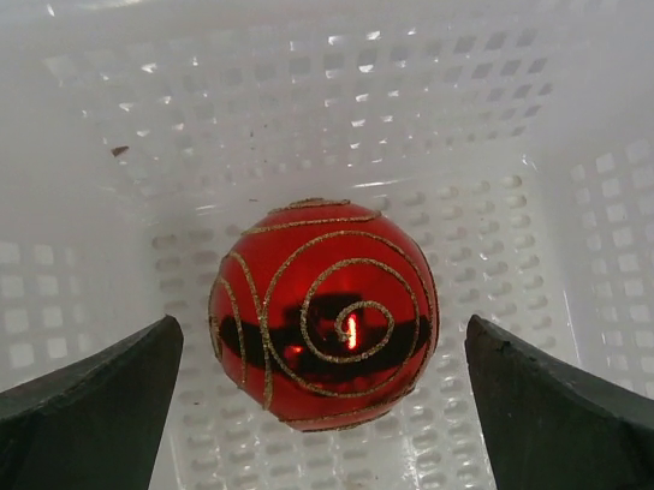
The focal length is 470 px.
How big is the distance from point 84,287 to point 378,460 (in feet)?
0.461

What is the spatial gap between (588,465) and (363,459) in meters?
0.139

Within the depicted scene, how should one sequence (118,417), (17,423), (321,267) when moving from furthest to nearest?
1. (321,267)
2. (118,417)
3. (17,423)

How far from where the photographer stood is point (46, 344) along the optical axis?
155 millimetres

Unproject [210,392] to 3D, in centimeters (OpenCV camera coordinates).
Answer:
(-4.9, 6.3, 19.9)

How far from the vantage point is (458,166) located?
22.0 centimetres

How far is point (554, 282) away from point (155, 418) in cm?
18.2

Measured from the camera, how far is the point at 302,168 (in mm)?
204

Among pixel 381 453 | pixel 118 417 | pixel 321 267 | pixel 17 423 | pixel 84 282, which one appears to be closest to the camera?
pixel 17 423

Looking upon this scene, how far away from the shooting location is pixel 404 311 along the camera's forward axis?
137 millimetres

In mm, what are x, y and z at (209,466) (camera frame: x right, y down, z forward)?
(-50, 94, 195)

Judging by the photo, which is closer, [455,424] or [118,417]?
[118,417]

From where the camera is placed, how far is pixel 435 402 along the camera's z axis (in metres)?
0.207

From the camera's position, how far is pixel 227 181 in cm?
20.2

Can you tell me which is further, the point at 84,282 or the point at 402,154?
the point at 402,154

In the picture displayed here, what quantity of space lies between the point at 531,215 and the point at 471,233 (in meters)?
0.031

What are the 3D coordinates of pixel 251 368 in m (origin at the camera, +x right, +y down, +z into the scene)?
(-0.022, 0.037, 0.139)

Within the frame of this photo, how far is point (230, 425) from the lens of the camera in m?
0.198

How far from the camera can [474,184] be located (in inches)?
8.66

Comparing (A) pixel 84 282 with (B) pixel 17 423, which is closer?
(B) pixel 17 423

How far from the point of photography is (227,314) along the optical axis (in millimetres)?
143

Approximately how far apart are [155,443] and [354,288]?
69 mm

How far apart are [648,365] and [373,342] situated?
0.439ft
